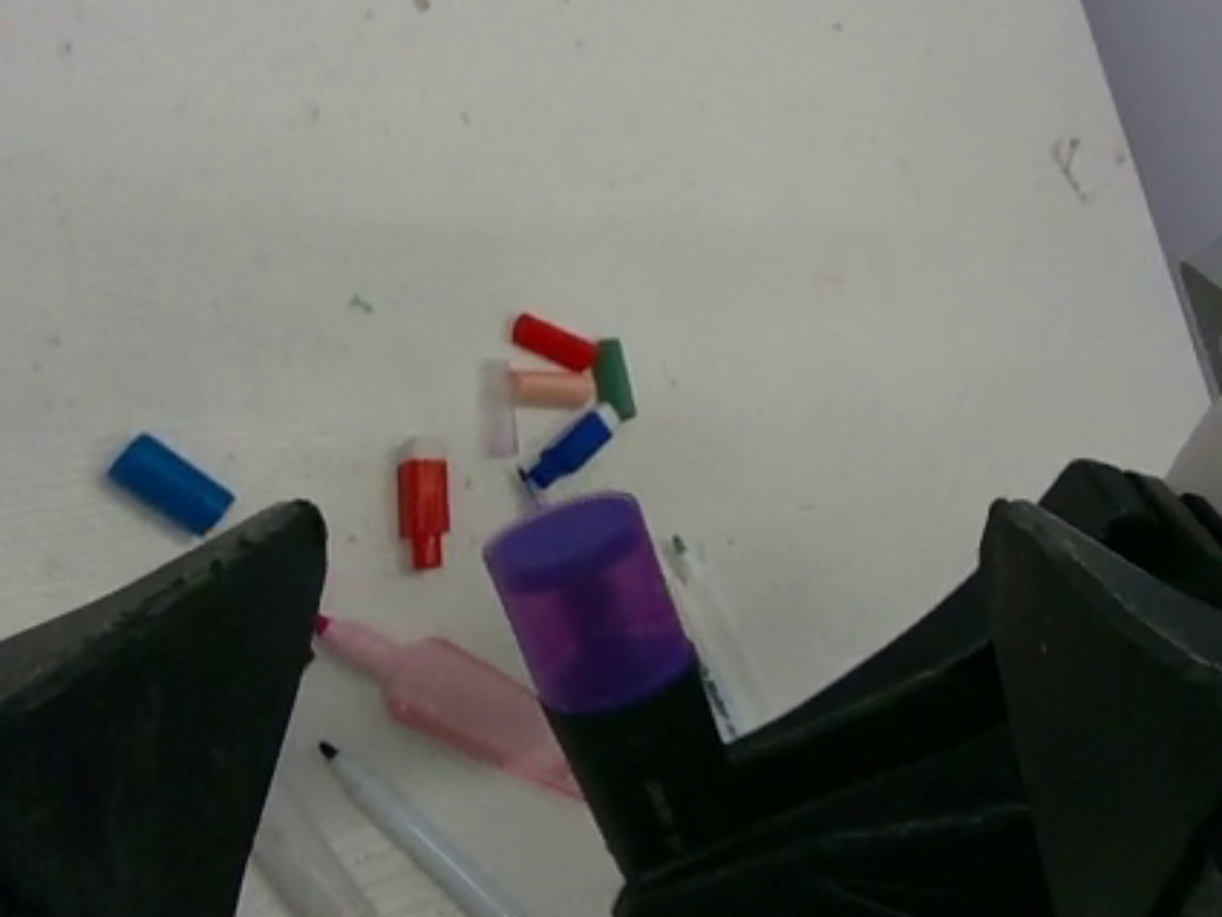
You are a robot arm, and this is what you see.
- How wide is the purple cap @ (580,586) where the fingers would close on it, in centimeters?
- around 2.5 cm
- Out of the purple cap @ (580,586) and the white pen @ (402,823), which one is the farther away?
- the white pen
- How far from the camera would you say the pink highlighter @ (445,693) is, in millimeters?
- around 339 mm
